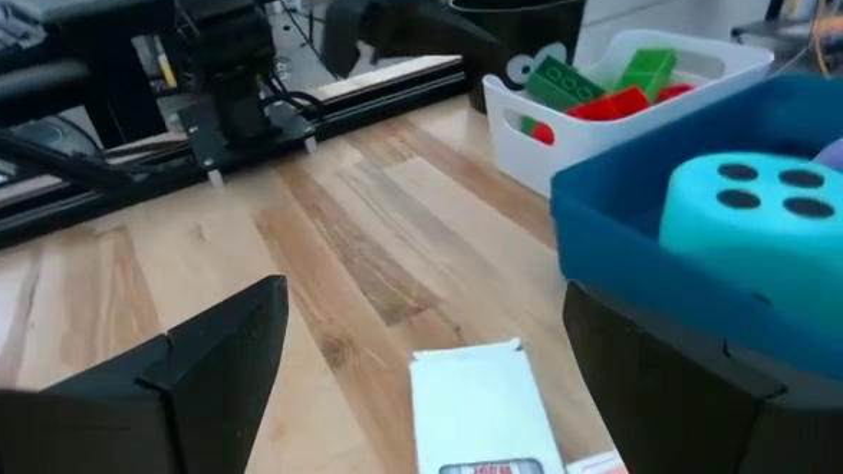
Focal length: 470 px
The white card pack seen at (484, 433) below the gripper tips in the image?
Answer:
Yes.
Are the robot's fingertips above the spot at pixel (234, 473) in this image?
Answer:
Yes.
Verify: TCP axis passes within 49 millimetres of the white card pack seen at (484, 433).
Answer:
No.
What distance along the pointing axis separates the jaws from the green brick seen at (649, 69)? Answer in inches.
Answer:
13.3 inches.
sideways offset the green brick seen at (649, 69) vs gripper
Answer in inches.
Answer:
Right 8.9 inches.
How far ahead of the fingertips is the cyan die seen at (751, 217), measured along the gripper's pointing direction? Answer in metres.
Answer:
0.099 metres.
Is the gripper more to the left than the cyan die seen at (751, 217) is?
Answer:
Yes.
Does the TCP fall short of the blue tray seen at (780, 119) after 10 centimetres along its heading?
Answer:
Yes.
